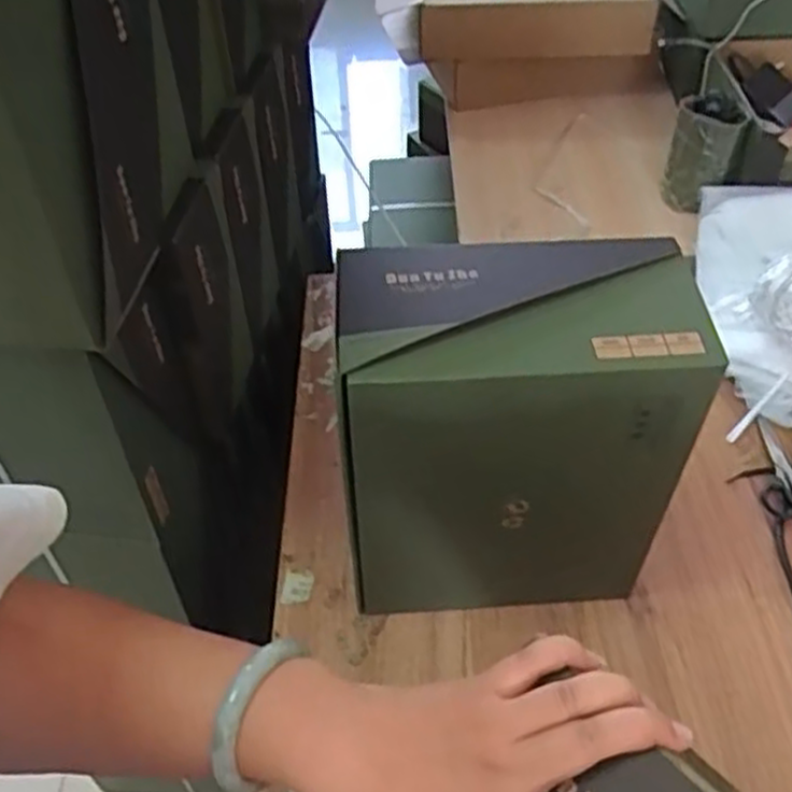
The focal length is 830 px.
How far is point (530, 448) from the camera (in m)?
0.613
